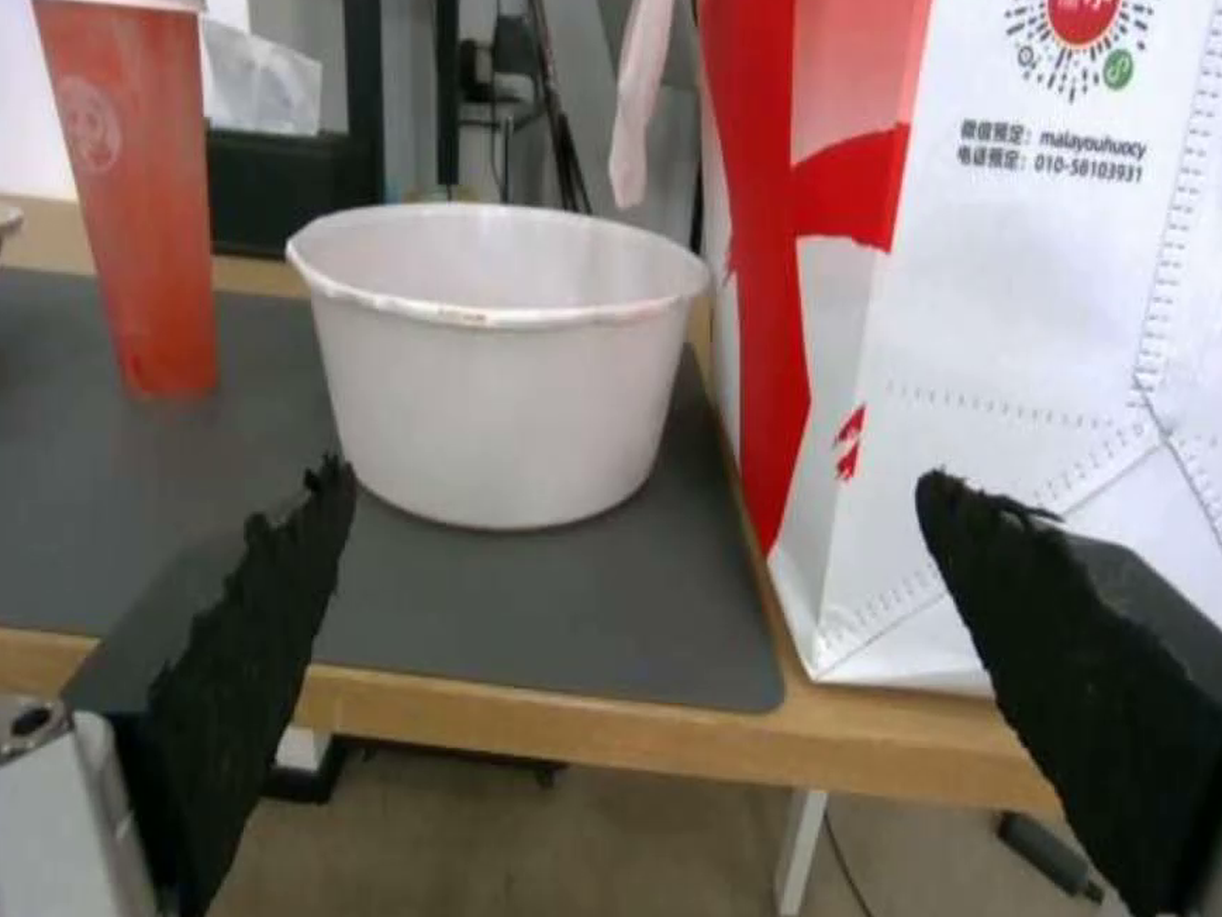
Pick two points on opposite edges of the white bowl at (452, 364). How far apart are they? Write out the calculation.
Actual span ≈ 17.9 cm
Edge pixels: (323, 356), (672, 378)
Apparent span = √((672 - 323)² + (378 - 356)²) = 350 px
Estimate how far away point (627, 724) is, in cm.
28.0
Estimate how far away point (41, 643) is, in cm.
28.5
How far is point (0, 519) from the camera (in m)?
0.34
